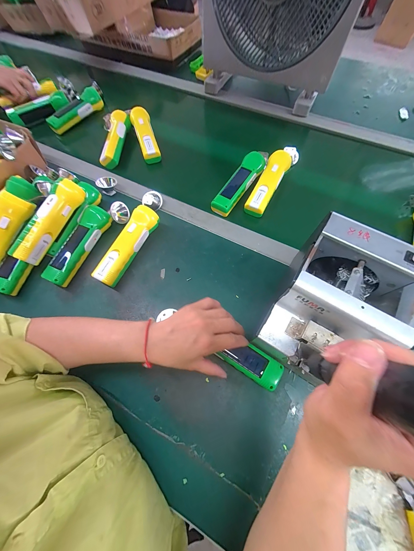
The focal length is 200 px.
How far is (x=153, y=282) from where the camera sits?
1.268 feet

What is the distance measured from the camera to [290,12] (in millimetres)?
457

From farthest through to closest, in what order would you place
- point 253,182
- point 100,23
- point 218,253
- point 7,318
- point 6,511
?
point 100,23 > point 253,182 > point 218,253 > point 7,318 > point 6,511

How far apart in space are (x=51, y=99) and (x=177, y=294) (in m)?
0.678

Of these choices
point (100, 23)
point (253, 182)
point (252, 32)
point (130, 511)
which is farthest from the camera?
point (100, 23)

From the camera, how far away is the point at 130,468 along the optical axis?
228 millimetres

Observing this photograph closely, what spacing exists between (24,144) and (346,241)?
0.642 meters

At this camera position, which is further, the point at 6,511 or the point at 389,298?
the point at 389,298

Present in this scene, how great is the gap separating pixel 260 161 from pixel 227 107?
277 mm

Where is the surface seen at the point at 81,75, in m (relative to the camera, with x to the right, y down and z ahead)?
(-0.514, -0.823, 0.837)

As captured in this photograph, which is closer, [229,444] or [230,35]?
[229,444]

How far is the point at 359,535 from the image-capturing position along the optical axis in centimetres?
24.2

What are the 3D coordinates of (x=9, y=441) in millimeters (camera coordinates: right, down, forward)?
(-166, 140, 172)

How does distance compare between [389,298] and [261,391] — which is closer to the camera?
[389,298]

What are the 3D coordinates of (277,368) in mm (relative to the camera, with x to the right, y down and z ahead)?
(101, 134, 293)

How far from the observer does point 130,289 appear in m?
0.382

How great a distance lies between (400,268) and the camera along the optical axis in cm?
23.0

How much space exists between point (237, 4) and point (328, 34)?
0.234 metres

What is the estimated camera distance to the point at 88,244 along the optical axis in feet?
1.271

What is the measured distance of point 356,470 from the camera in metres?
0.267

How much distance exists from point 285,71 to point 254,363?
735 mm

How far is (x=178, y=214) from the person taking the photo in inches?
17.49

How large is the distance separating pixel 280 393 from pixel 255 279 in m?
0.183
